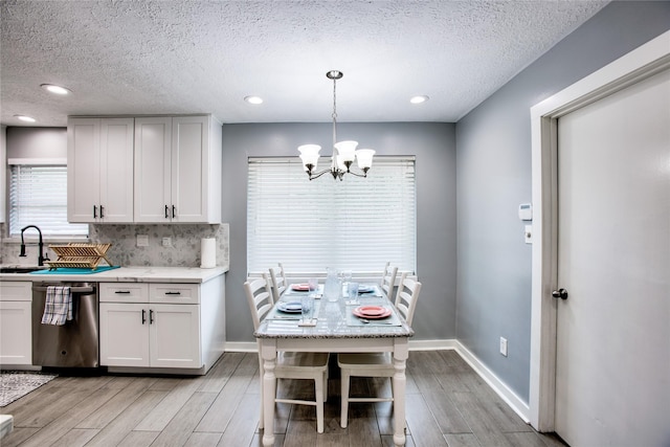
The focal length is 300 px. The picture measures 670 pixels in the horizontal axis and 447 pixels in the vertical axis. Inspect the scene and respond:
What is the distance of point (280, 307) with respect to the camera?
223 cm

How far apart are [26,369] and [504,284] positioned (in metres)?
4.32

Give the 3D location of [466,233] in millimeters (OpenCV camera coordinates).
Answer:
(1370, 109, 3100)

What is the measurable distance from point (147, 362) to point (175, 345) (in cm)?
30

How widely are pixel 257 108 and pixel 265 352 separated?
7.30ft

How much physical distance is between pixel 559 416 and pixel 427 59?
8.22ft

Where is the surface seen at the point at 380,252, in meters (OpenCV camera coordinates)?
(0.52, 0.34, 3.40)

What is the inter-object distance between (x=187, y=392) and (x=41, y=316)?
1572 millimetres

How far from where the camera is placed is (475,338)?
286 cm

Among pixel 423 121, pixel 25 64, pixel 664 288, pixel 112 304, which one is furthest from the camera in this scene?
pixel 423 121

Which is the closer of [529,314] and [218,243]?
[529,314]

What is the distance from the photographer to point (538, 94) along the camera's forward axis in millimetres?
2000

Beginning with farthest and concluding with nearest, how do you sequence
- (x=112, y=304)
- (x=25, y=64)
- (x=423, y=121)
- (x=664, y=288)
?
(x=423, y=121) > (x=112, y=304) > (x=25, y=64) > (x=664, y=288)

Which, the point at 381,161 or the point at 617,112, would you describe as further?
the point at 381,161

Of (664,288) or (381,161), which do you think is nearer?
(664,288)

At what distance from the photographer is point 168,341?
8.79 ft

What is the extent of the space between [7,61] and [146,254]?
195cm

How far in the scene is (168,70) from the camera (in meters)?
2.18

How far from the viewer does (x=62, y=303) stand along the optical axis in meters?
2.65

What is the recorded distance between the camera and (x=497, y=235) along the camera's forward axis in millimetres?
2502

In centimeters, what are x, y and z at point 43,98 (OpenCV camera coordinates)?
(-259, -111, 264)

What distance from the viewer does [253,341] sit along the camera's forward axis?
10.8ft

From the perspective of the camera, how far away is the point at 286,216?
133 inches
